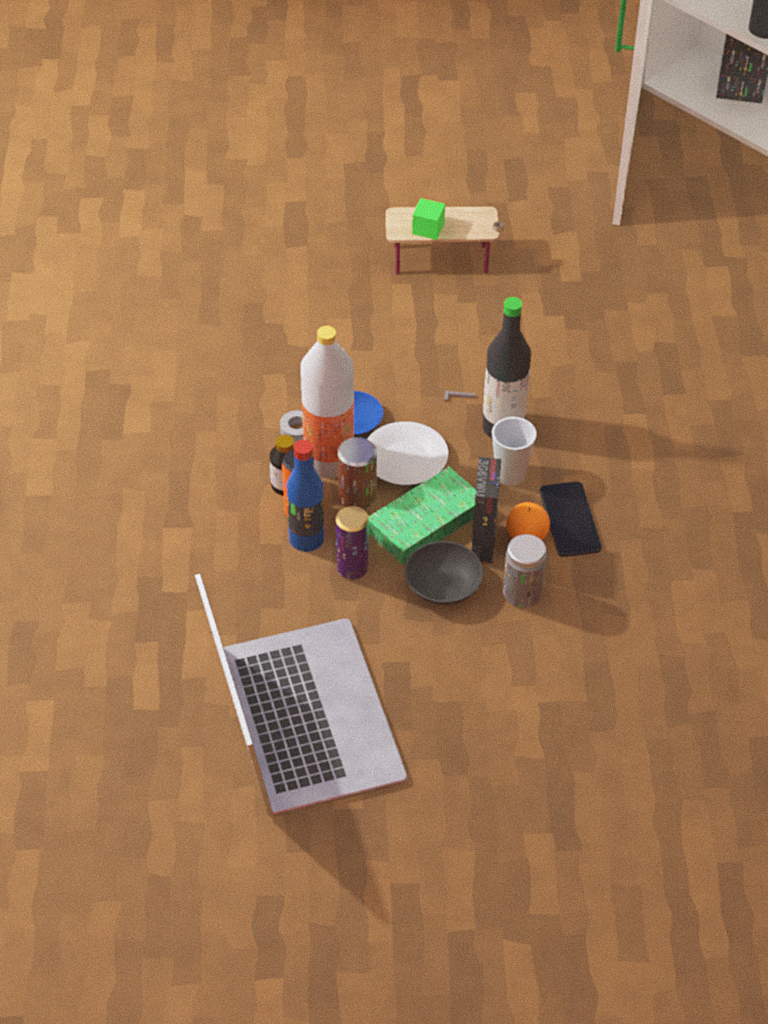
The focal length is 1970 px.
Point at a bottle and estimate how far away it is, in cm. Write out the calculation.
Location: (327, 400)
Edges: (302, 402), (353, 402)
Apparent size = 353 - 302 = 51 px
Real size ~ 8.6 cm
Depth = focal length * real size / apparent size = 1970 * 8.6 / 51 = 332.2 cm
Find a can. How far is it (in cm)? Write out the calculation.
Location: (357, 473)
Edges: (357, 437), (357, 506)
Apparent size = 506 - 437 = 69 px
Real size ~ 12.3 cm
Depth = focal length * real size / apparent size = 1970 * 12.3 / 69 = 351.2 cm
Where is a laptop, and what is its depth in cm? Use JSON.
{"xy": [309, 715], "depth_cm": 309.0}
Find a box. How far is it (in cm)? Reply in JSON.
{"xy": [486, 508], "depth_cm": 320.3}
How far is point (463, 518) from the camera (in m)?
3.347
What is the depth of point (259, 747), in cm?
305.2
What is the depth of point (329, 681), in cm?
313.4
